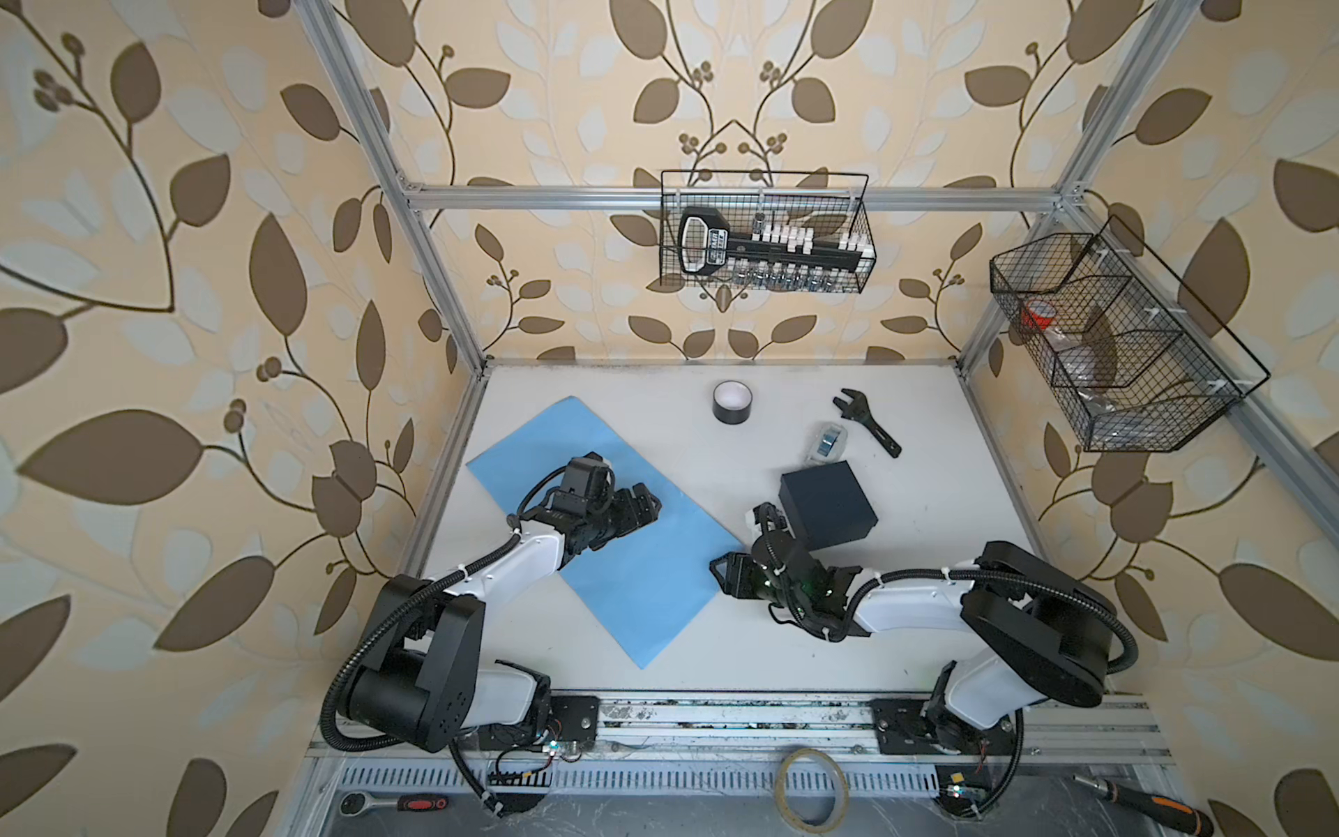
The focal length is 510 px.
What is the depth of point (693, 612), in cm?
87.0
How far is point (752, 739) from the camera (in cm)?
74.8
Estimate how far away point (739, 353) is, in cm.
125.4
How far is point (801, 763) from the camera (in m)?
0.726
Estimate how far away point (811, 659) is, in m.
0.821
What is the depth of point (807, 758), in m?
0.733
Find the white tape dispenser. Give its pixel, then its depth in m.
(828, 444), 1.021 m
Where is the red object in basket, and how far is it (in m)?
(1038, 314), 0.897 m
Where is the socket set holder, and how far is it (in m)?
(773, 257), 0.858 m
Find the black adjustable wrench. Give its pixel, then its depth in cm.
(858, 409), 112.7 cm
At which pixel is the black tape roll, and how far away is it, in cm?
(731, 399), 114.5 cm
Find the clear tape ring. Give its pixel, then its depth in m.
(836, 771), 0.680 m
